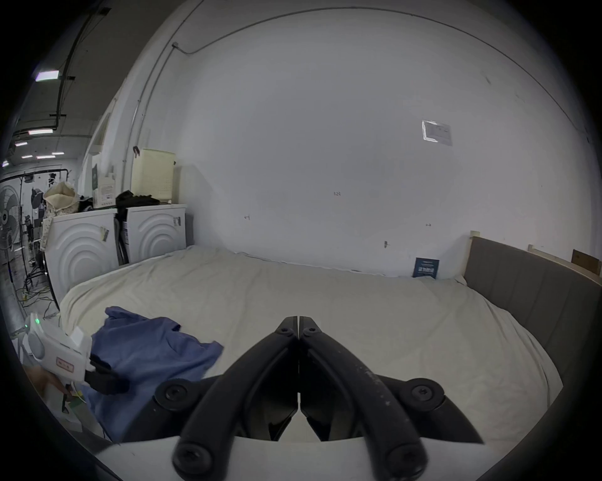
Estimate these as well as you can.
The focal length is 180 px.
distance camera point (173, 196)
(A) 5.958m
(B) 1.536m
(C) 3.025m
B

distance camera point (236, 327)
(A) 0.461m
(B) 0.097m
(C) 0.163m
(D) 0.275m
A

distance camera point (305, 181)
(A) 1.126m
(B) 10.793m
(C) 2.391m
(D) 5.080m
A

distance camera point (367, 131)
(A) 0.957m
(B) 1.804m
A

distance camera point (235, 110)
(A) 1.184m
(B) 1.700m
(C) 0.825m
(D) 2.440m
A

